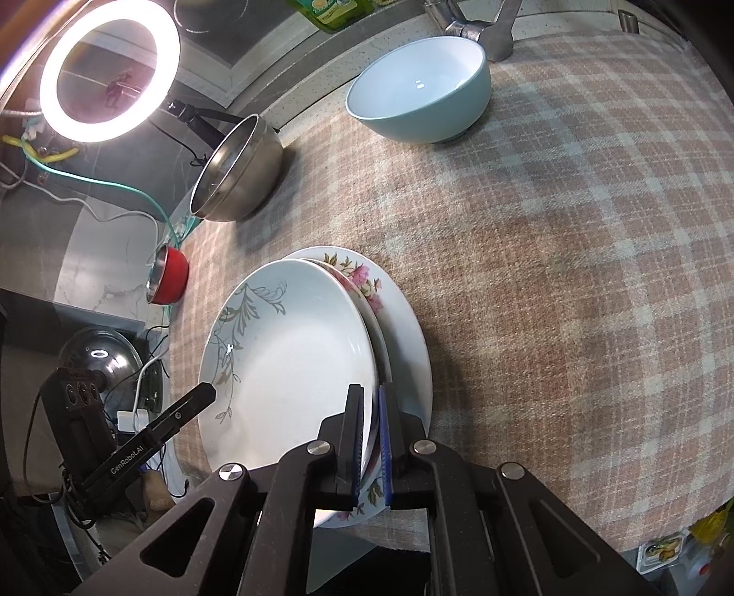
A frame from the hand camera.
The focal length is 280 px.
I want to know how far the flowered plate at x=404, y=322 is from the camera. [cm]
Its depth is about 14.7 cm.
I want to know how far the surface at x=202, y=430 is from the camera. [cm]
Its depth is about 19.7 cm.
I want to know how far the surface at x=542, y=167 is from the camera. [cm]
Its depth is about 13.9 cm.
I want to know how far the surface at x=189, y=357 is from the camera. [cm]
Its depth is about 36.2 cm.
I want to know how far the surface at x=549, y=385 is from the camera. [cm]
Its depth is about 12.3 cm.
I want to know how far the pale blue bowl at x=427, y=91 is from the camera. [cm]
Its depth is about 16.6 cm.
